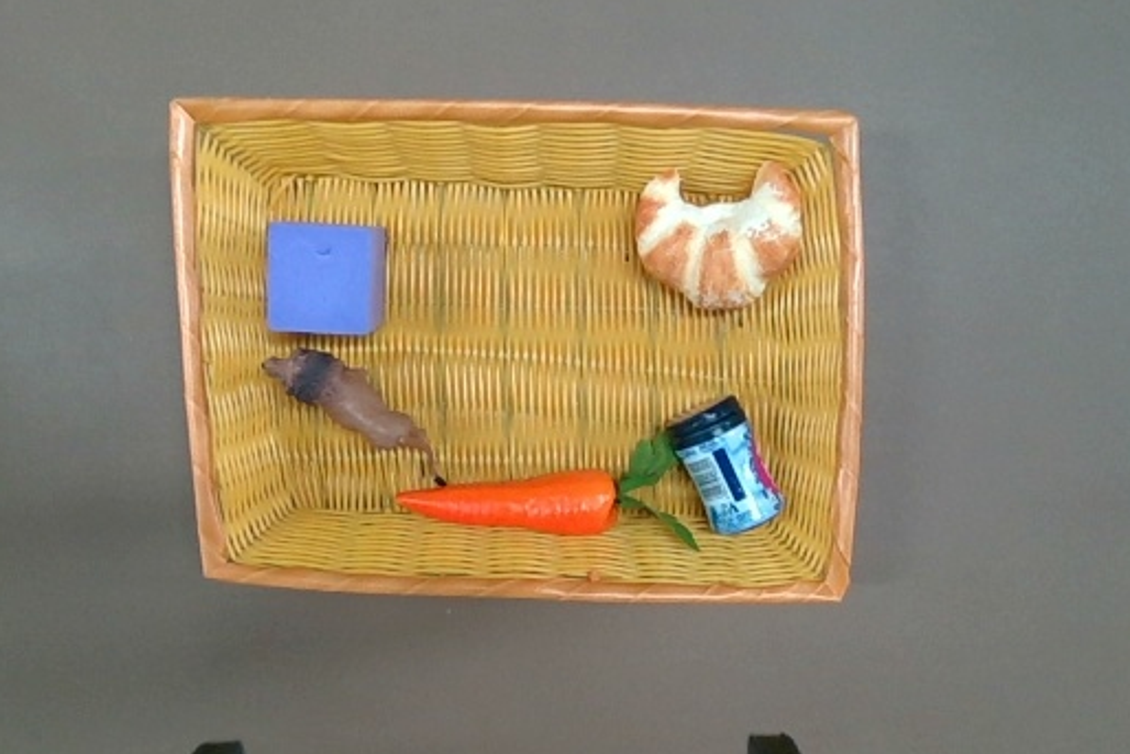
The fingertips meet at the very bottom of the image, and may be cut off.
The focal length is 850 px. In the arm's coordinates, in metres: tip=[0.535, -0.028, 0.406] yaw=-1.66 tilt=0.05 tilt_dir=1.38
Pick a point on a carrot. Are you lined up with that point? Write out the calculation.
Carrot: pixel (568, 502)
Going straight down, the gripper lands at: (563, 463)
Gap right in the image ≈ 0.004 m
Gap up in the image ≈ -0.021 m
Image right, in the arm's axes = (cos(yaw), sin(yaw)) = (cos(-1.66), sin(-1.66)) = (-0.089, -0.996)
Image up, in the arm's axes = (-sin(yaw), cos(yaw)) = (0.996, -0.089)
Move = gap right × image right + gap up × image up = 0.004 × (-0.089, -0.996) + (-0.021) × (0.996, -0.089) = (-0.021, -0.002) m
Target = tip + move = (0.535, -0.028) + (-0.021, -0.002) = (0.514, -0.030) m
Distance to move = √((-0.021)² + (-0.002)²) = 0.021 m
Lined up (within 0.02 m)? 0.021 ≥ 0.02, so no
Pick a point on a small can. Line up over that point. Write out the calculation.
Small can: pixel (711, 438)
Going straight down, the gripper lands at: (563, 463)
Gap right in the image ≈ 0.091 m
Gap up in the image ≈ 0.020 m
Image right, in the arm's axes = (cos(yaw), sin(yaw)) = (cos(-1.66), sin(-1.66)) = (-0.089, -0.996)
Image up, in the arm's axes = (-sin(yaw), cos(yaw)) = (0.996, -0.089)
Move = gap right × image right + gap up × image up = 0.091 × (-0.089, -0.996) + 0.020 × (0.996, -0.089) = (0.012, -0.092) m
Target = tip + move = (0.535, -0.028) + (0.012, -0.092) = (0.547, -0.120) m
Distance to move = √(0.012² + (-0.092)²) = 0.093 m
Lined up before moving (within 0.02 m)? 0.093 ≥ 0.02, so no
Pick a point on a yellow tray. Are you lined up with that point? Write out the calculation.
Yellow tray: pixel (530, 344)
Going straight down, the gripper lands at: (563, 463)
Gap right in the image ≈ -0.020 m
Gap up in the image ≈ 0.079 m
Image right, in the arm's axes = (cos(yaw), sin(yaw)) = (cos(-1.66), sin(-1.66)) = (-0.089, -0.996)
Image up, in the arm's axes = (-sin(yaw), cos(yaw)) = (0.996, -0.089)
Move = gap right × image right + gap up × image up = -0.020 × (-0.089, -0.996) + 0.079 × (0.996, -0.089) = (0.080, 0.013) m
Target = tip + move = (0.535, -0.028) + (0.080, 0.013) = (0.615, -0.015) m
Distance to move = √(0.080² + 0.013²) = 0.081 m
Lined up (within 0.02 m)? 0.081 ≥ 0.02, so no
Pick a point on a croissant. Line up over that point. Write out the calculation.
Croissant: pixel (719, 251)
Going straight down, the gripper lands at: (563, 463)
Gap right in the image ≈ 0.094 m
Gap up in the image ≈ 0.131 m
Image right, in the arm's axes = (cos(yaw), sin(yaw)) = (cos(-1.66), sin(-1.66)) = (-0.089, -0.996)
Image up, in the arm's axes = (-sin(yaw), cos(yaw)) = (0.996, -0.089)
Move = gap right × image right + gap up × image up = 0.094 × (-0.089, -0.996) + 0.131 × (0.996, -0.089) = (0.122, -0.105) m
Target = tip + move = (0.535, -0.028) + (0.122, -0.105) = (0.657, -0.133) m
Distance to move = √(0.122² + (-0.105)²) = 0.161 m
Lined up before moving (within 0.02 m)? 0.161 ≥ 0.02, so no
